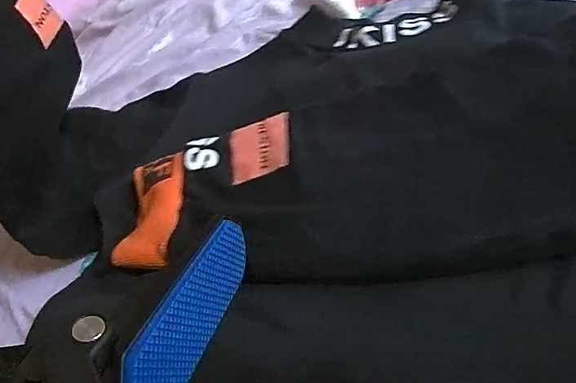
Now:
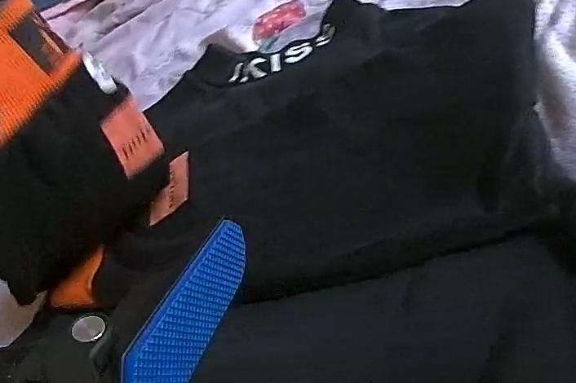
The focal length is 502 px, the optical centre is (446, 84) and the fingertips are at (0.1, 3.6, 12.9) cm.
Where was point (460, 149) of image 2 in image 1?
out of view
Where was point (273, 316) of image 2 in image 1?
[387, 300]
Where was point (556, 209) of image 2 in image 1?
out of view
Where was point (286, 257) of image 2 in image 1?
[403, 239]
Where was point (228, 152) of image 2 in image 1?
[335, 120]
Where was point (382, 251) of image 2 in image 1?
[520, 241]
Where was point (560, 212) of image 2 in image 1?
out of view
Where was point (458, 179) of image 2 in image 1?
out of view
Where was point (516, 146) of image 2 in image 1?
out of view
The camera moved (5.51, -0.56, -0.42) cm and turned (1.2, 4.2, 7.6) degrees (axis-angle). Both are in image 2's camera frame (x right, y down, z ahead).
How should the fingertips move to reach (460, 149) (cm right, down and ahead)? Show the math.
Same point in image 1: out of view, so can't triangulate
Estimated depth ≈ 23.9 cm
Right of the camera = (x - centre x) · depth / focal length = (460 - 446) · 23.9 / 502 = 0.7 cm
Down from the camera = (y - centre y) · depth / focal length = (149 - 84) · 23.9 / 502 = 3.1 cm
From the fingertips = (right, down, depth) - fingertips = (0.7, 3.1, 23.9) - (0.1, 3.6, 12.9) = (0.6, -0.5, 11.0) cm
Between the fingers? no
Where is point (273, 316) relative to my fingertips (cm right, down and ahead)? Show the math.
Same point in image 1: (387, 300)
Lens distortion: too large to triangulate
Estimated depth ≈ 20.4 cm
Right of the camera ≈ -8.0 cm
Down from the camera ≈ 10.7 cm
From the fingertips = (right, down, depth) - fingertips = (-8.0, 10.7, 20.4) - (0.1, 3.6, 12.9) = (-8.1, 7.1, 7.5) cm
Between the fingers? no
